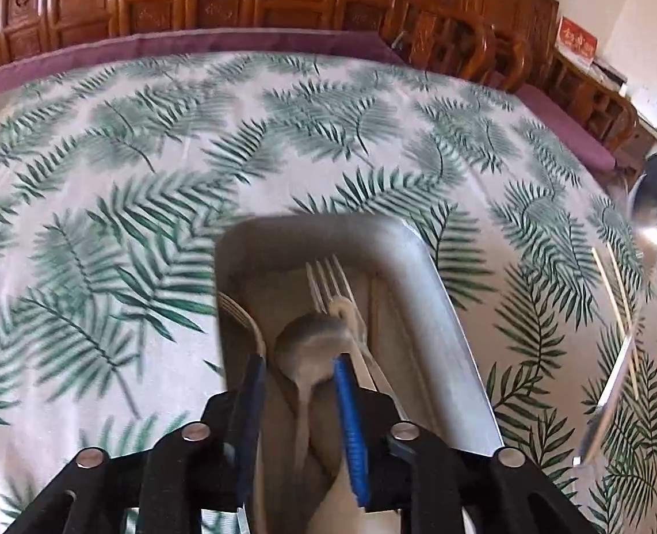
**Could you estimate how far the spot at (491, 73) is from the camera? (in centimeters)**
67.3cm

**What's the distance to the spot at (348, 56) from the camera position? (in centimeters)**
83.8cm

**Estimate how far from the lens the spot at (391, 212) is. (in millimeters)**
300mm

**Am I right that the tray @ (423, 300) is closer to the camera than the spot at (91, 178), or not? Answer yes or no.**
yes

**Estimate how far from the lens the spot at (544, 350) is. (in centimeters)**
24.5cm

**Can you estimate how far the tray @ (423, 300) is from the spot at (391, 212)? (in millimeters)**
114mm

